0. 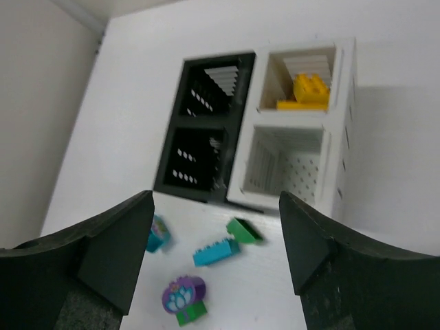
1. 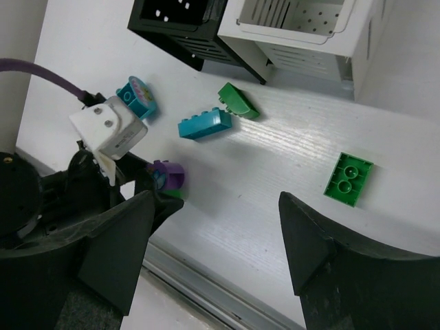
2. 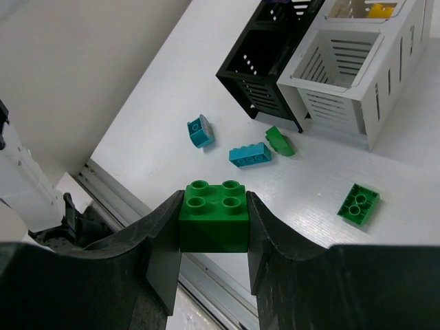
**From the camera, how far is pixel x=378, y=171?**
35.8cm.

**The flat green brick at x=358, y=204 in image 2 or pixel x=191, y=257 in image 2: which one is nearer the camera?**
The flat green brick at x=358, y=204 in image 2.

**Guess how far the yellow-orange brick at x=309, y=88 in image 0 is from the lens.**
30.3cm.

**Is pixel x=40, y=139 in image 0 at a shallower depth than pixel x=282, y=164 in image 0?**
No.

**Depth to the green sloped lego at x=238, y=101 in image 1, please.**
31.7cm.

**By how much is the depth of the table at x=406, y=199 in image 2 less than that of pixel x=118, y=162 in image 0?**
24.7cm.

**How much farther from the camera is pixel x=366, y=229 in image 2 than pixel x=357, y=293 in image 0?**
27.8cm.

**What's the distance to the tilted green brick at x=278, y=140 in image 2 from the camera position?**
42.2cm.

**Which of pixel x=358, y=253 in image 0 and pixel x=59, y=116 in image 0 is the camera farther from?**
Pixel x=59, y=116 in image 0.

